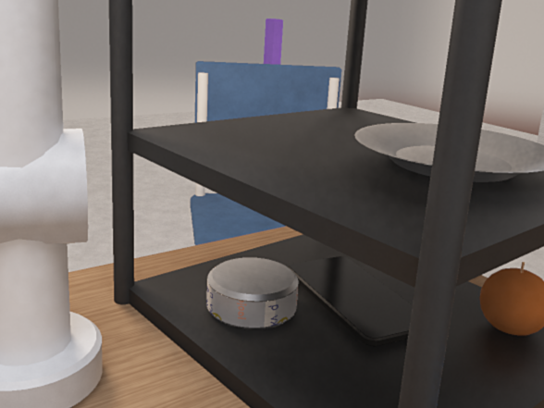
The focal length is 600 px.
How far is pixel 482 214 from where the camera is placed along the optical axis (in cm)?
39.4

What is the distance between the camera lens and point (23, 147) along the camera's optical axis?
39.5cm

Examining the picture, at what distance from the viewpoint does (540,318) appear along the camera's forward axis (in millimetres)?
535

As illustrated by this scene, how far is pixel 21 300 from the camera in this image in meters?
0.429

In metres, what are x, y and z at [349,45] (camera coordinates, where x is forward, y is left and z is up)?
(0.720, -0.093, 0.191)

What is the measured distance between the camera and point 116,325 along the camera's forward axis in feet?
1.872

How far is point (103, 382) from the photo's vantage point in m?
0.490

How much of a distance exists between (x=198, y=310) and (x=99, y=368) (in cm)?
11.5

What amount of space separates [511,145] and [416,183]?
0.459ft

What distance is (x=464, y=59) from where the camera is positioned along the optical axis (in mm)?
268

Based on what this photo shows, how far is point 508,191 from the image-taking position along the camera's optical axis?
444mm

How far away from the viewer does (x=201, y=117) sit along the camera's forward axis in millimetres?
1704

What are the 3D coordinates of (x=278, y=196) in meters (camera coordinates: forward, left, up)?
(0.403, -0.004, 0.005)

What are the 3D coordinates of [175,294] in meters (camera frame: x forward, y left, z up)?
(0.597, 0.095, -0.088)

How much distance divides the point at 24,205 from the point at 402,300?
0.363 metres
